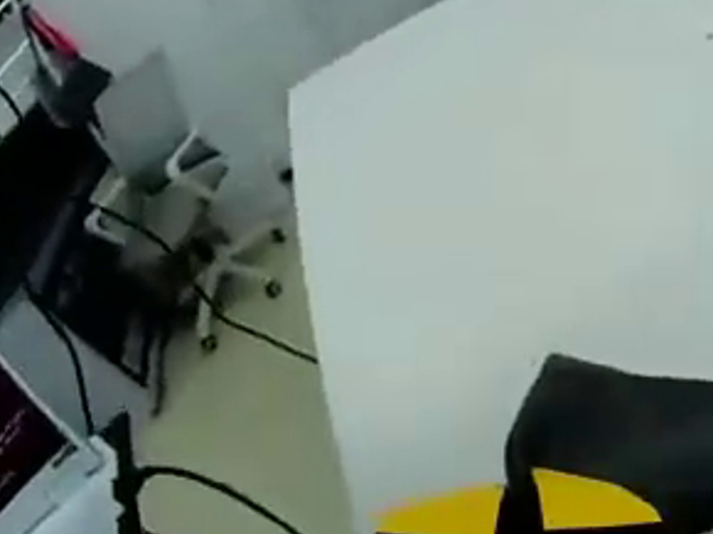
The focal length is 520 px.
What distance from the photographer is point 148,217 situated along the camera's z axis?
6.440 ft

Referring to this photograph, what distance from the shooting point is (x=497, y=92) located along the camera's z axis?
0.54 meters

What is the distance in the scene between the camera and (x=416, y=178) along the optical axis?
50.4 cm

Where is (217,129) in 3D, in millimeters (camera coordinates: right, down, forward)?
(-726, -665, 2510)

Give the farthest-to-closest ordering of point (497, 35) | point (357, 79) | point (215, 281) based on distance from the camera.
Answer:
point (215, 281)
point (357, 79)
point (497, 35)

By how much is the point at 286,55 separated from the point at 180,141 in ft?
2.73

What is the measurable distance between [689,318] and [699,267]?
3.9 centimetres

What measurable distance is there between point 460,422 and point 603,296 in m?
0.12

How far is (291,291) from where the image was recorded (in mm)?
1927

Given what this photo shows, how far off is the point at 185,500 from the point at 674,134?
5.516 ft

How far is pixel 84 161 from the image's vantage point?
2165 mm

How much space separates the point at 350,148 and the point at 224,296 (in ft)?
5.43

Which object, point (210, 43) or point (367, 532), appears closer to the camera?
point (367, 532)

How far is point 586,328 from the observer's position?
28.9 cm

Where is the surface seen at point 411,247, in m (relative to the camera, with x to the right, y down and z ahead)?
(0.046, -0.016, 0.435)

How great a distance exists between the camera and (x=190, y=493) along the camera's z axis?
153.5 cm

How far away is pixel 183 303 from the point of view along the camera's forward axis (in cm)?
221.1

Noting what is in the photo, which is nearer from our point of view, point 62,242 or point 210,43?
point 62,242

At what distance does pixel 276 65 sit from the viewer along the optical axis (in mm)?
2470

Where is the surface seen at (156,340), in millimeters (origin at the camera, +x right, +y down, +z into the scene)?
(-854, 302, 2061)

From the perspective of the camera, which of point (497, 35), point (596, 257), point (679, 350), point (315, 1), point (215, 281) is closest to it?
point (679, 350)

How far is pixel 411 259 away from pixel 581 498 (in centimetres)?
34.1

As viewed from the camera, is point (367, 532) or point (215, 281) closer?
point (367, 532)
